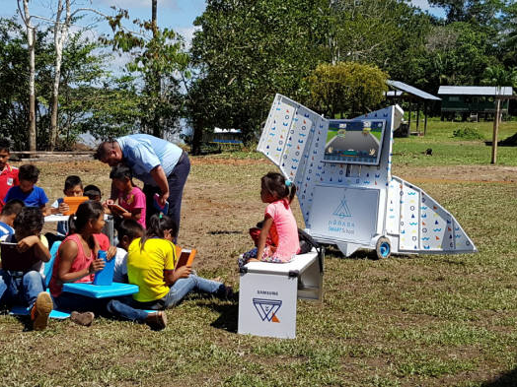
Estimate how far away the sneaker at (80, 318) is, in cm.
548.0
